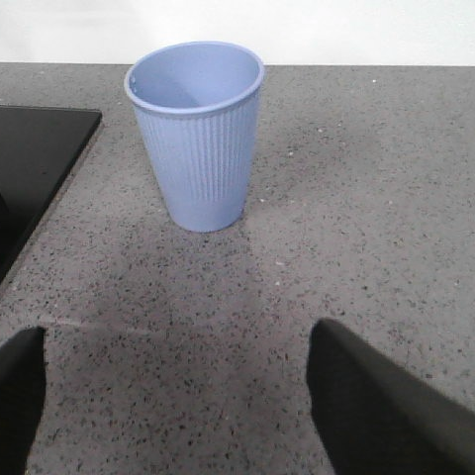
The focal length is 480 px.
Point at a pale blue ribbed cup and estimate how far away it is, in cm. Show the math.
Location: (191, 91)
Edges: (182, 43), (241, 212)
Span in the image = √((241 - 182)² + (212 - 43)²) = 179 px
Physical span ≈ 12.0 cm
Depth = focal length × physical span / span in the image = 480 × 12.0 / 179 = 32.2 cm
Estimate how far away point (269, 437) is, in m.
0.240
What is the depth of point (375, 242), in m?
0.321
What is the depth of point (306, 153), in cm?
39.6
